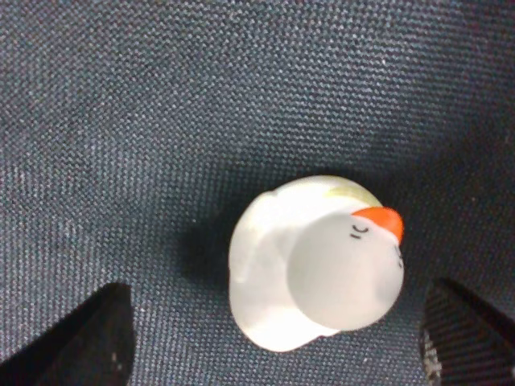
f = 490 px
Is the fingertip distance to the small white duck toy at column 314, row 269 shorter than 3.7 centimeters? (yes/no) Yes
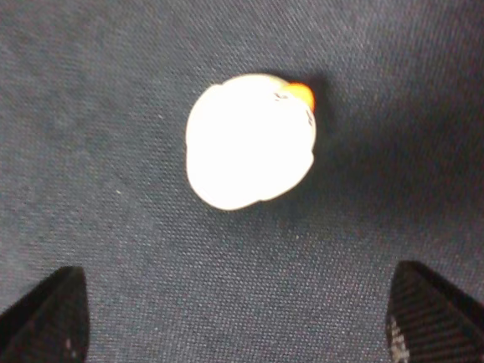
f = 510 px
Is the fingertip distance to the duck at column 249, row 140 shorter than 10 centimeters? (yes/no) Yes
